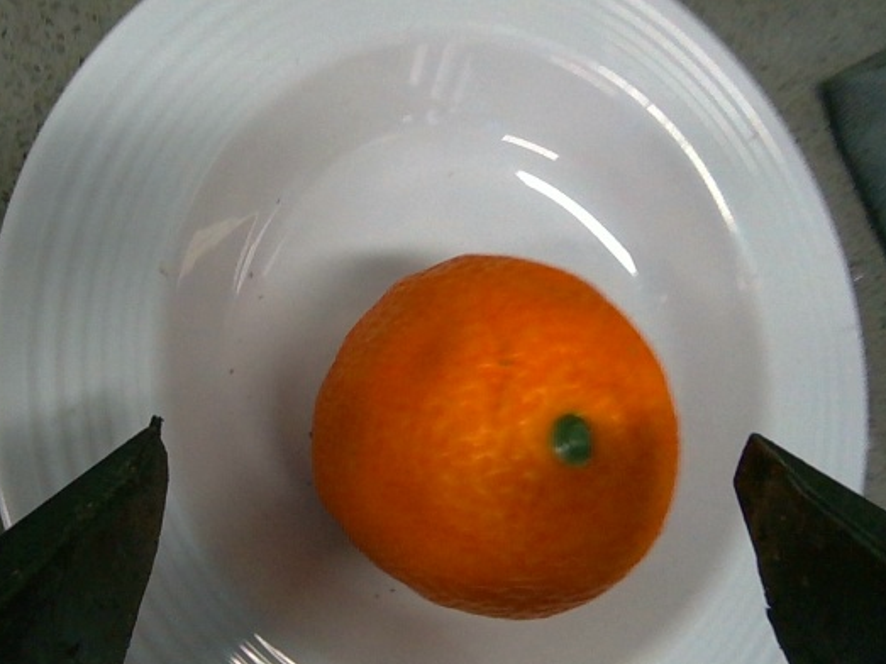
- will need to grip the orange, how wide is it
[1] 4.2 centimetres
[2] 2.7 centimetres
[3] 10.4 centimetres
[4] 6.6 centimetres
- [4] 6.6 centimetres
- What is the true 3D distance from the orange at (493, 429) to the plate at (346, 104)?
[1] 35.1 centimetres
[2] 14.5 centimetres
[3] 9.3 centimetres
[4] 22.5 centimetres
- [3] 9.3 centimetres
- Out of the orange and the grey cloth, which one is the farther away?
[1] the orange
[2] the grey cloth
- [2] the grey cloth
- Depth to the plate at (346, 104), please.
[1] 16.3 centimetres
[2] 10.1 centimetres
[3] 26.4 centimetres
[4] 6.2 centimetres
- [1] 16.3 centimetres
